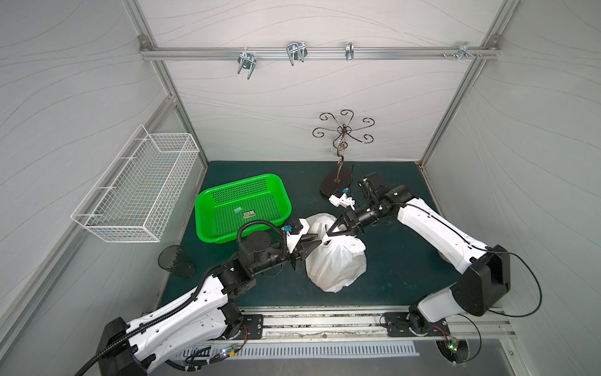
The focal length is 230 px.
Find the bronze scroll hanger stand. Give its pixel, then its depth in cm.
(337, 181), 113.1 cm
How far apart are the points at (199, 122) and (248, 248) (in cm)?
79.5
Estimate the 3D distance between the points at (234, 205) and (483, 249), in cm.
91.3
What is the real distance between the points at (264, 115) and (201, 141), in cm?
36.4
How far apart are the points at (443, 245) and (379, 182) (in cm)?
22.7
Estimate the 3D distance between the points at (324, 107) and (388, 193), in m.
0.571
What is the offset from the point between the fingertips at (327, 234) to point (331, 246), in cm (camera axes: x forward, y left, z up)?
-1.8, -1.1, -3.0
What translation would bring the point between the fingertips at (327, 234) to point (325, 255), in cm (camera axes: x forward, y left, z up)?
-0.3, 0.7, -6.2
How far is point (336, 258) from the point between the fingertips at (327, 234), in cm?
7.2
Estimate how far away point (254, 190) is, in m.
1.075
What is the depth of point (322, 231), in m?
0.722
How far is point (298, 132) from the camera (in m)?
1.111
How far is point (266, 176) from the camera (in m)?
1.057
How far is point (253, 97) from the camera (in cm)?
97.3
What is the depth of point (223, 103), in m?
0.994
